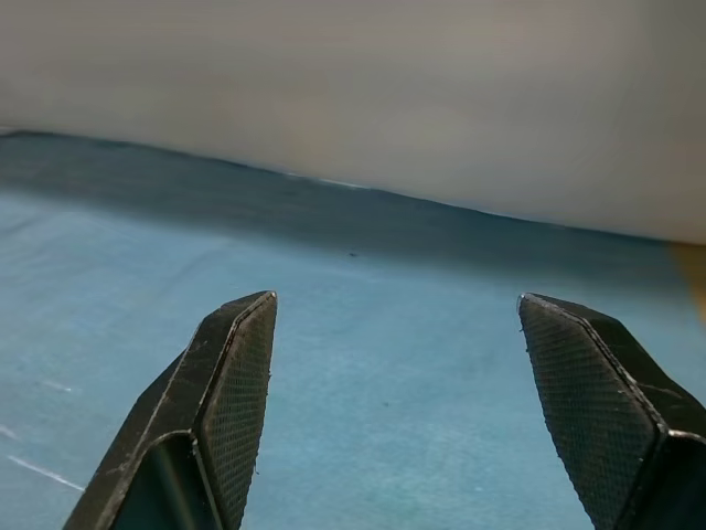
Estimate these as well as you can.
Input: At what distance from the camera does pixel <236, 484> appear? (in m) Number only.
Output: 0.072
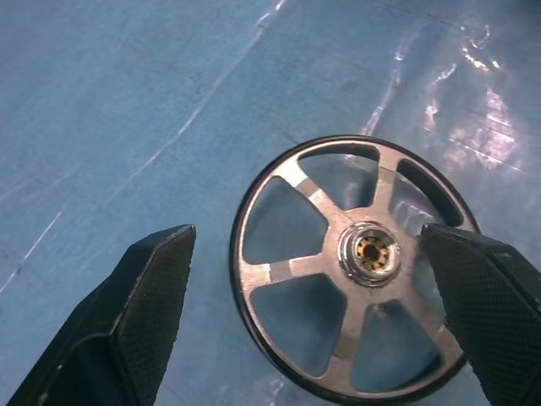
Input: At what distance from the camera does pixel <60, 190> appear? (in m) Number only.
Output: 0.159
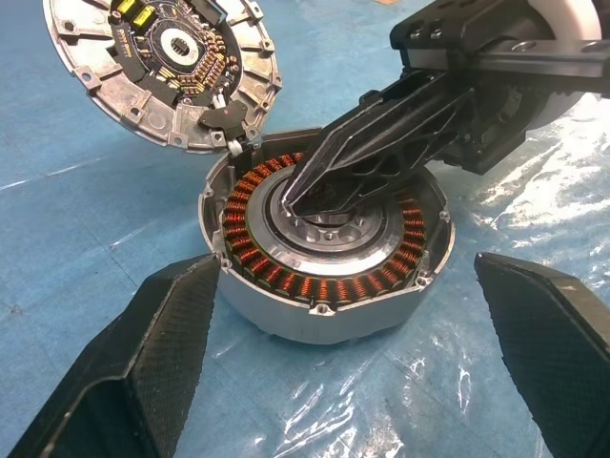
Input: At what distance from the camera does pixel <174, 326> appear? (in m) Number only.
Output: 0.072
